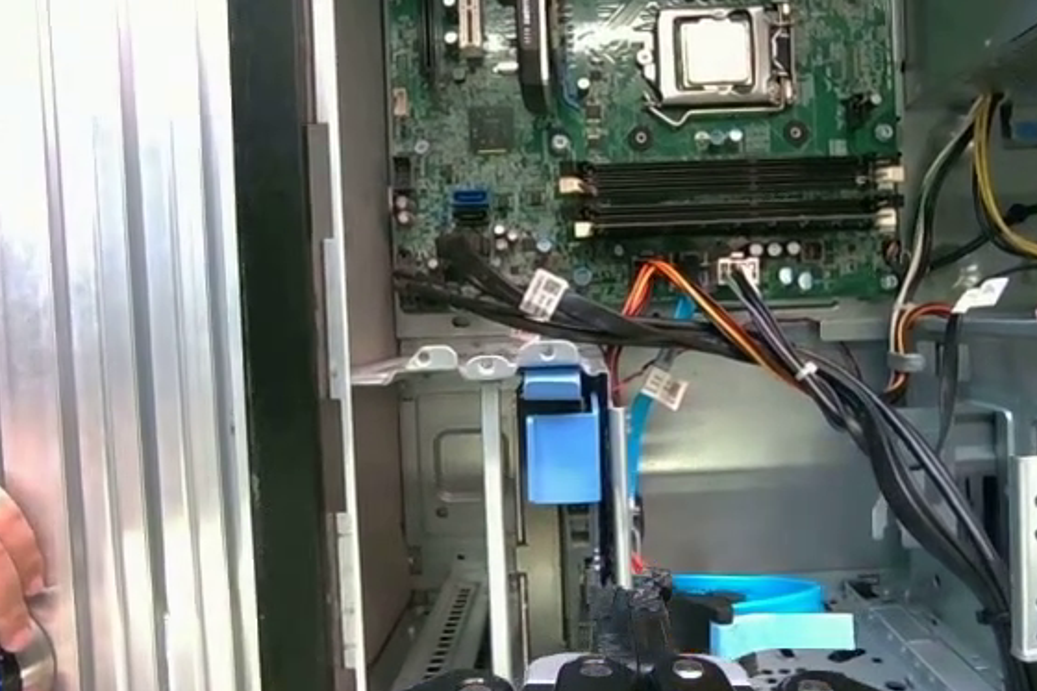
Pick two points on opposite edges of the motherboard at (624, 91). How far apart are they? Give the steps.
Actual size ~ 24.4 cm
Endpoints: (391, 91), (895, 91)
Size in the image = 895 - 391 = 504 px
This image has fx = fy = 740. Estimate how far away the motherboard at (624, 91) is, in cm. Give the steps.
Depth = focal length * actual size / size in the image = 740 * 24.4 / 504 = 35.8 cm
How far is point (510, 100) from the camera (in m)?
0.353
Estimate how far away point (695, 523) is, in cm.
37.6
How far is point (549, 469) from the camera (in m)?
0.216
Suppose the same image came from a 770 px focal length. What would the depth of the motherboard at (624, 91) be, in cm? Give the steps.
Depth = focal length * actual size / size in the image = 770 * 24.4 / 504 = 37.3 cm
